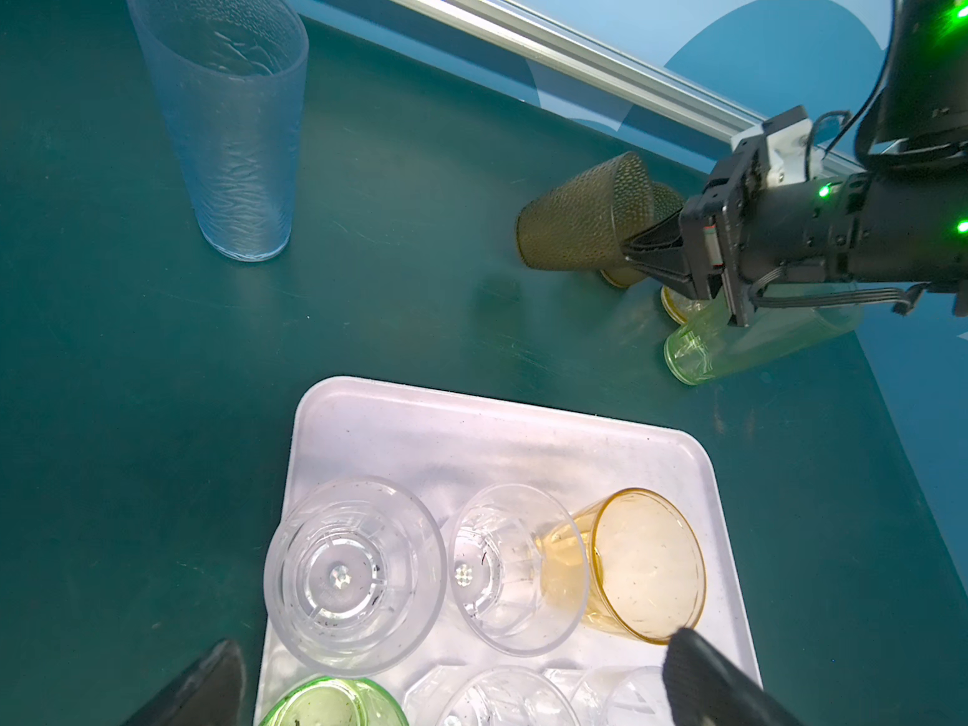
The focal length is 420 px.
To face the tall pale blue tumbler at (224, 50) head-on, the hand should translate 13 centimetres left and 15 centimetres up.
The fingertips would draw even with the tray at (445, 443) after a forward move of 22 centimetres.
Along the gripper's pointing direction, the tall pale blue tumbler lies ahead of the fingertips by 24 centimetres.
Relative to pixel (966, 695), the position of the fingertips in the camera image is higher.
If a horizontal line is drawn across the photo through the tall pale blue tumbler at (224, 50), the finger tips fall below it.
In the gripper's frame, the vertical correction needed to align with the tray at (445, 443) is 8 centimetres down.
